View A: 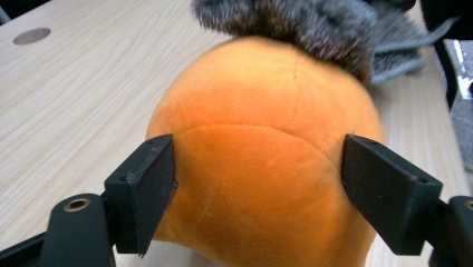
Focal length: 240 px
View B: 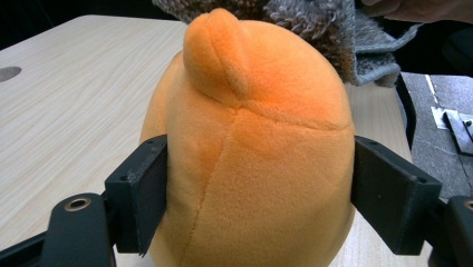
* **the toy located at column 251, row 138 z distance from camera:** 7 cm.
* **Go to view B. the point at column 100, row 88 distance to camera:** 31 cm.
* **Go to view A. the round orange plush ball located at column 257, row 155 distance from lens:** 9 cm.
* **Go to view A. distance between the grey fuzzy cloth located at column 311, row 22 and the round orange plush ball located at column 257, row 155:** 6 cm.
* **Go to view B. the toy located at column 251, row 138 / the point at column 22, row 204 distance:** 22 cm.
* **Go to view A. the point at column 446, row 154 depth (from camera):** 18 cm.
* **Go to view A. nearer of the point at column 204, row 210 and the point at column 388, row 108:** The point at column 204, row 210.
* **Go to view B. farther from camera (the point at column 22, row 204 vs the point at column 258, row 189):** The point at column 22, row 204.
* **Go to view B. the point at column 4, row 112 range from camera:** 28 cm.
